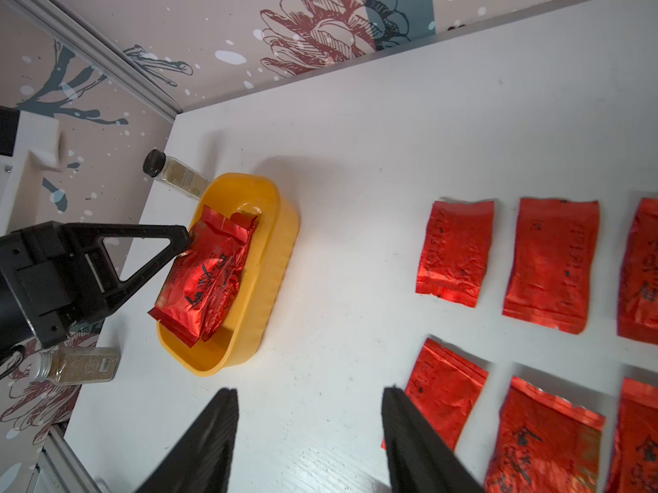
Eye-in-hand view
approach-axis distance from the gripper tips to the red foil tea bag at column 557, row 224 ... 16 cm.
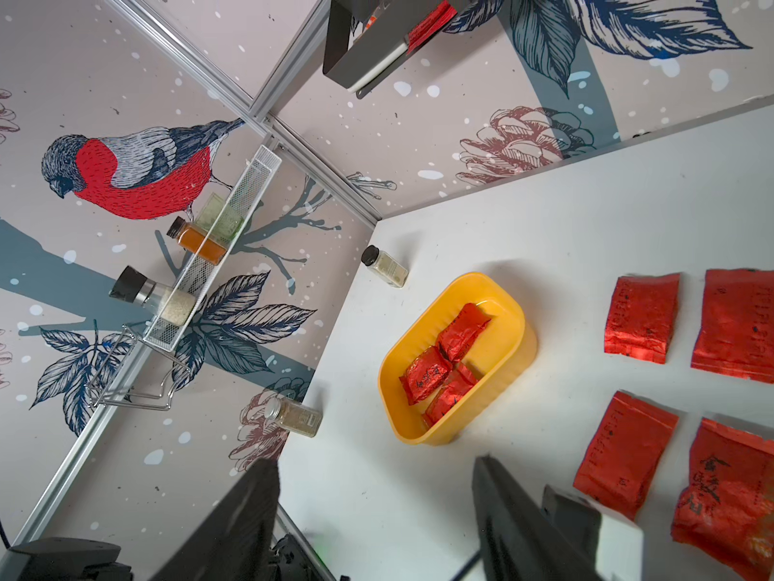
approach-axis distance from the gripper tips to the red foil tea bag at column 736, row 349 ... 19 cm.
